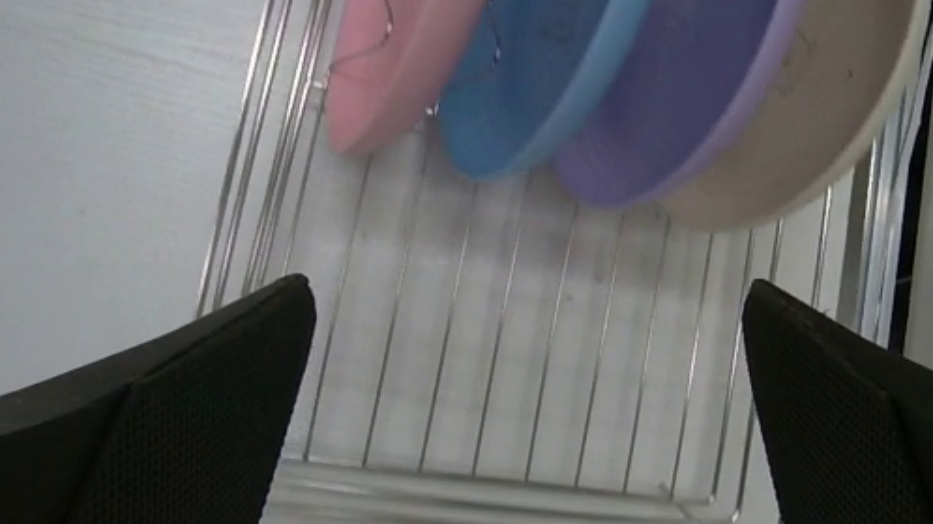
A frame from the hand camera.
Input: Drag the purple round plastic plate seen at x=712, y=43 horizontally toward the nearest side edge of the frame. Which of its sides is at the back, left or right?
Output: Left
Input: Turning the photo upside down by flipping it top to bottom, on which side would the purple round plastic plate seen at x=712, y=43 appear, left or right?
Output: Right
